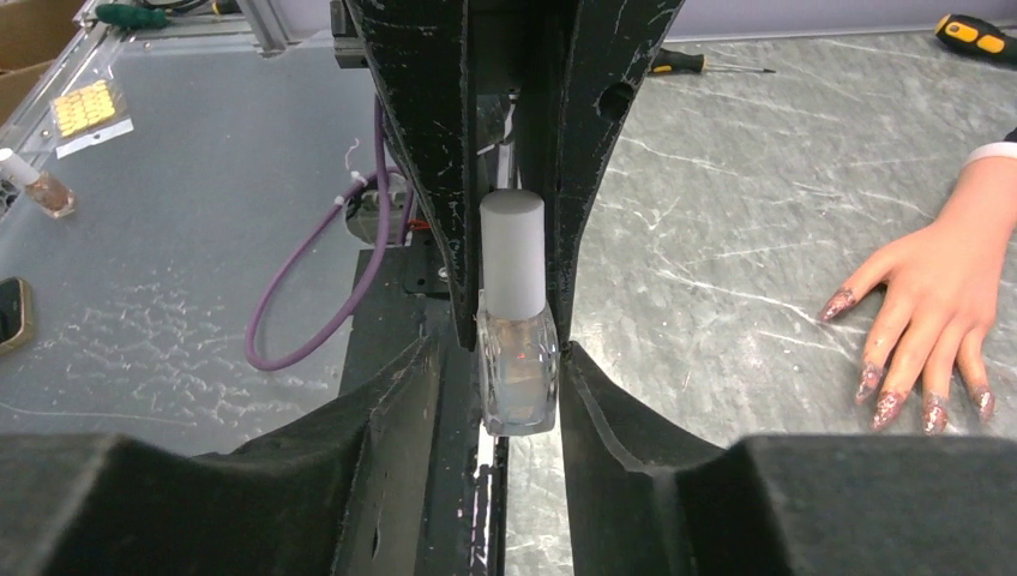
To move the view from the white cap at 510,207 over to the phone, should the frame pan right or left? Left
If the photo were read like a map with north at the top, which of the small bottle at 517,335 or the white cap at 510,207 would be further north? The white cap
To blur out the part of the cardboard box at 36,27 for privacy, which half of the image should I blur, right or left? Left
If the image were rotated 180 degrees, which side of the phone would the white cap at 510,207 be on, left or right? Left
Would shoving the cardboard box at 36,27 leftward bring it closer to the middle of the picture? No
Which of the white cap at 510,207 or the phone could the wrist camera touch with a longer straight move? The phone
